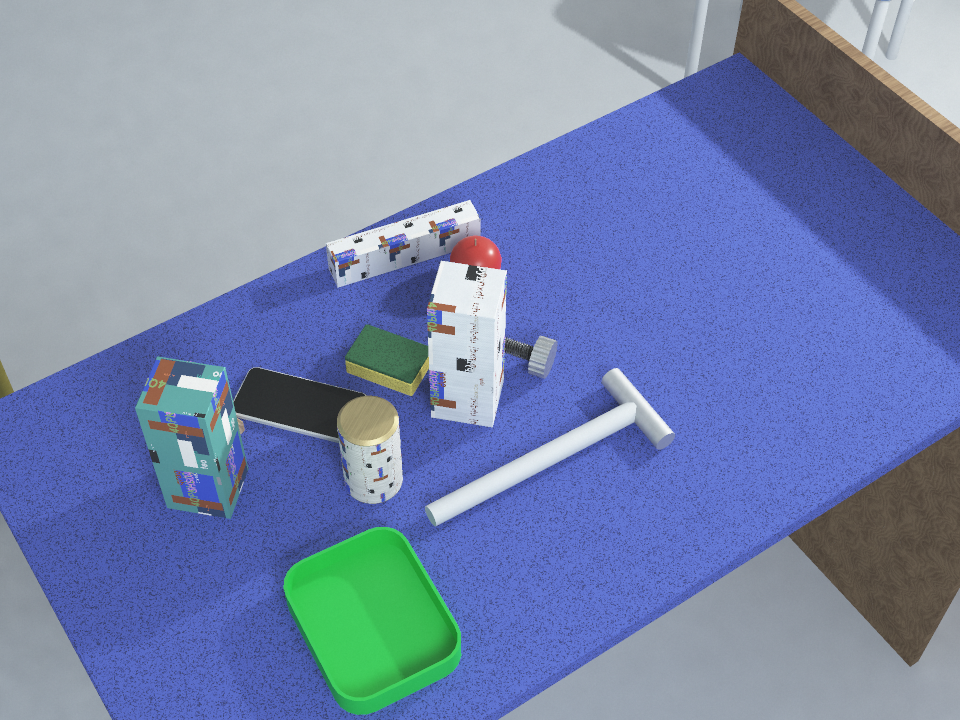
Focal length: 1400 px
In the real scene, the can near (370, 449) and the box near (193, 436) are separated by 0.2 metres, point to point.
The distance from the camera to the surface at (433, 244) exceeds that to the box near (193, 436) by 0.3 metres.
Out of the can near (370, 449) and the surface at (941, 288), the one further from the camera is the surface at (941, 288).
